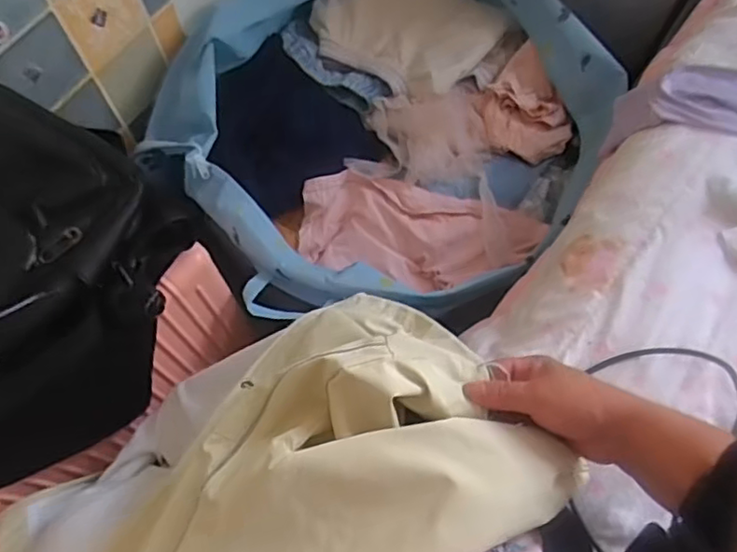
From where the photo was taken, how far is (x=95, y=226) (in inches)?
23.23

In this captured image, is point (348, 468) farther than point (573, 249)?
No

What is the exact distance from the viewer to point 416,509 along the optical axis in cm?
39.0

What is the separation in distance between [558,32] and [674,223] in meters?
0.450

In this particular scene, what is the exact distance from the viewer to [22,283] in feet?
1.825

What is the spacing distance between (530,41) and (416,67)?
179mm

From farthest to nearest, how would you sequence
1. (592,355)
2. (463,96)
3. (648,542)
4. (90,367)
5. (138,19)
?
(463,96) → (138,19) → (90,367) → (592,355) → (648,542)

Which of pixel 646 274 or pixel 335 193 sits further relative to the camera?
pixel 335 193

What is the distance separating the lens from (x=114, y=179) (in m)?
0.593

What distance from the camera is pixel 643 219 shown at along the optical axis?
23.63 inches

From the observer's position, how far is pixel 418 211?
2.776ft

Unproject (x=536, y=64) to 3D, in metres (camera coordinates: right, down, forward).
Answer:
(0.258, -0.323, 0.959)

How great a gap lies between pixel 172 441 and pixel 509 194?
0.543m

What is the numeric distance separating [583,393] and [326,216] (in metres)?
0.520

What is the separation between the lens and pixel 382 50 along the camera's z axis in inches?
39.47

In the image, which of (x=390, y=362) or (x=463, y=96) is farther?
(x=463, y=96)

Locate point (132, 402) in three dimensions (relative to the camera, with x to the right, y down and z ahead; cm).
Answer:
(-26.1, 14.0, 70.0)

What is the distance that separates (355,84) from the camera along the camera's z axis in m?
0.981

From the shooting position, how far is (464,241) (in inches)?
32.32

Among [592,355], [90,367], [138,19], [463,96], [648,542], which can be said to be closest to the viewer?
[648,542]

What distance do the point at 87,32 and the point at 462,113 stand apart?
1.645 feet

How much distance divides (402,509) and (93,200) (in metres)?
0.403

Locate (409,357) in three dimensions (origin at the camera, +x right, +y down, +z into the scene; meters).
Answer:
(0.029, 0.058, 0.443)
